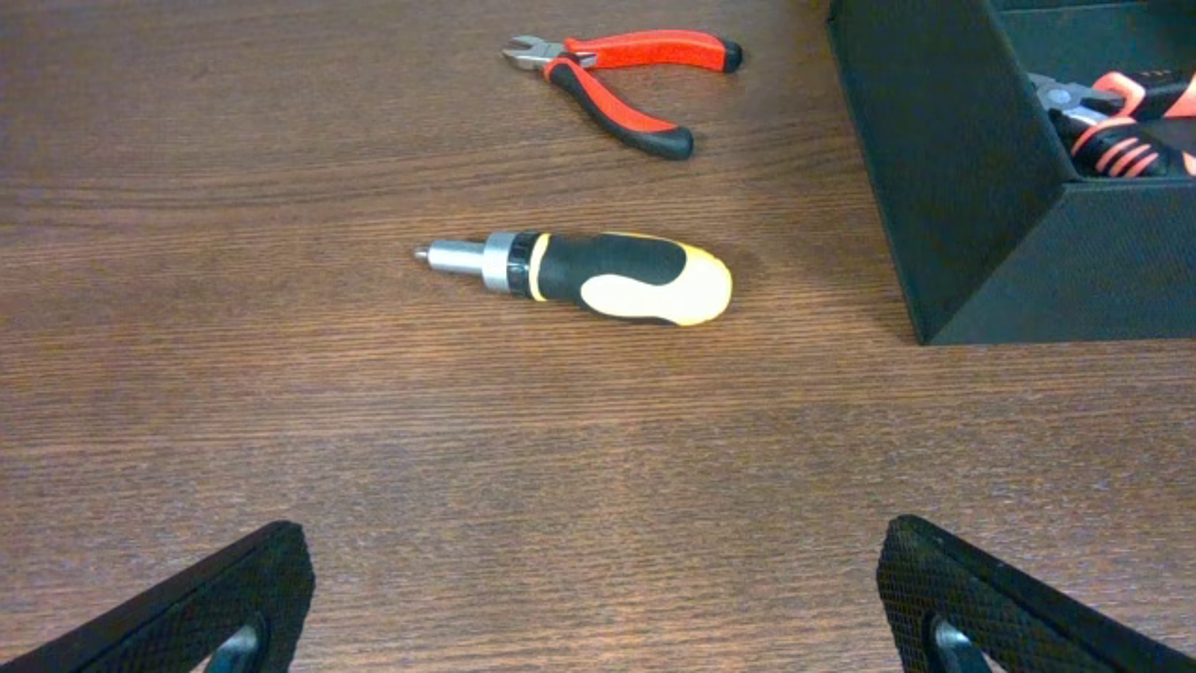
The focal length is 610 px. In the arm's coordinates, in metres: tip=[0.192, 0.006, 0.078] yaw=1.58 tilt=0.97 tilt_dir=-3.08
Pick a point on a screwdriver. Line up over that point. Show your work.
Screwdriver: at (632, 277)
Going straight down, the gripper lands at: (617, 611)
Gap right in the image ≈ 0.006 m
Gap up in the image ≈ 0.096 m
Image right, in the arm's axes = (cos(yaw), sin(yaw)) = (cos(1.58), sin(1.58)) = (-0.009, 1.000)
Image up, in the arm's axes = (-sin(yaw), cos(yaw)) = (-1.000, -0.009)
Move = gap right × image right + gap up × image up = 0.006 × (-0.009, 1.000) + 0.096 × (-1.000, -0.009) = (-0.096, 0.005) m
Goal = tip + move = (0.192, 0.006) + (-0.096, 0.005) = (0.096, 0.011) m
Distance to move = √((-0.096)² + 0.005²) = 0.096 m
Lined up already (within 0.02 m)? 0.096 ≥ 0.02, so no
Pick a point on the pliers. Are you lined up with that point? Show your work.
Pliers: at (649, 47)
Going straight down, the gripper lands at: (617, 611)
Gap right in the image ≈ 0.016 m
Gap up in the image ≈ 0.237 m
Image right, in the arm's axes = (cos(yaw), sin(yaw)) = (cos(1.58), sin(1.58)) = (-0.009, 1.000)
Image up, in the arm's axes = (-sin(yaw), cos(yaw)) = (-1.000, -0.009)
Move = gap right × image right + gap up × image up = 0.016 × (-0.009, 1.000) + 0.237 × (-1.000, -0.009) = (-0.237, 0.014) m
Goal = tip + move = (0.192, 0.006) + (-0.237, 0.014) = (-0.045, 0.020) m
Distance to move = √((-0.237)² + 0.014²) = 0.237 m
Lined up (within 0.02 m)? 0.237 ≥ 0.02, so no
